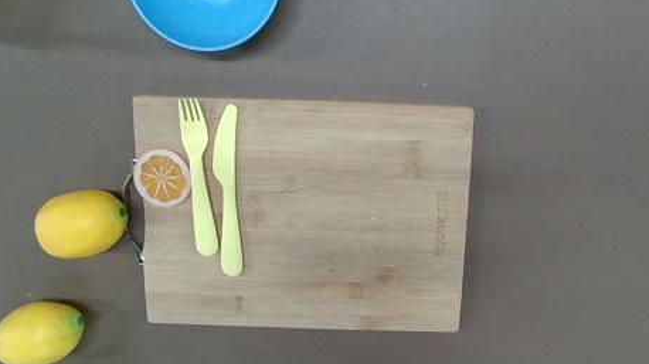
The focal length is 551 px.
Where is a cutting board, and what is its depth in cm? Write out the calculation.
Pixel: (341, 217)
Endpoints: (145, 209), (466, 220)
Size in the image = sqrt((466 - 145)^2 + (220 - 209)^2) = 321 px
Actual size ≈ 32.2 cm
Depth = focal length * actual size / size in the image = 551 * 32.2 / 321 = 55.3 cm
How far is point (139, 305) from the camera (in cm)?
58.2
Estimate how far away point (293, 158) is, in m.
0.539
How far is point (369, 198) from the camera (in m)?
0.549
